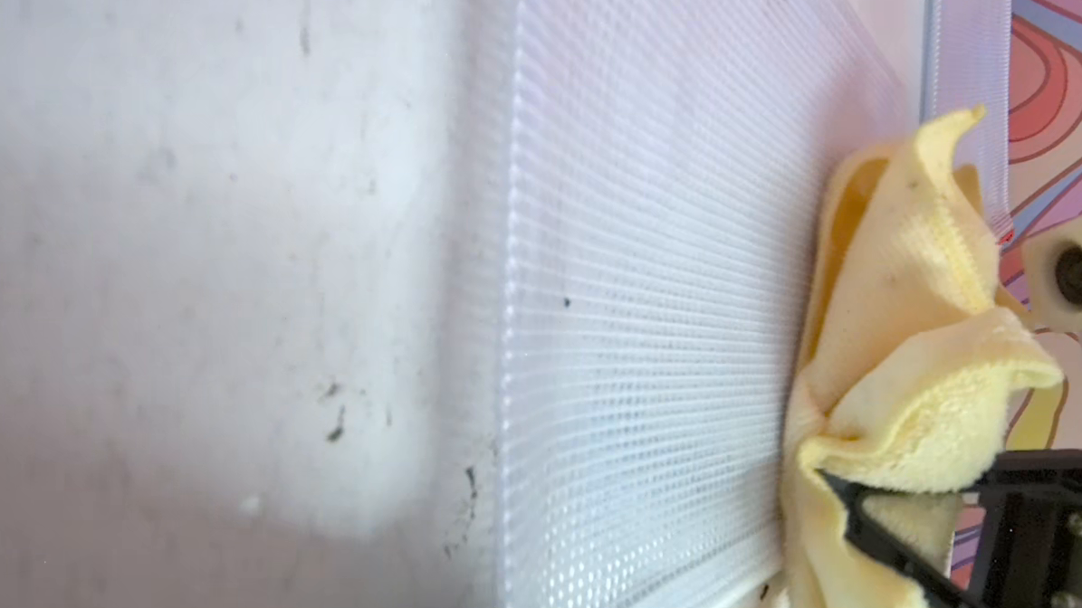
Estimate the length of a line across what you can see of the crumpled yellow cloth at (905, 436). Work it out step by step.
Real size ≈ 6.0 cm
Opposite edges: (790, 400), (991, 463)
Size in pixels = √((991 − 790)² + (463 − 400)²) = 211 px
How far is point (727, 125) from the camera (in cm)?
13.2
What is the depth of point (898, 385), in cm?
15.6
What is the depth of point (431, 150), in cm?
7.9
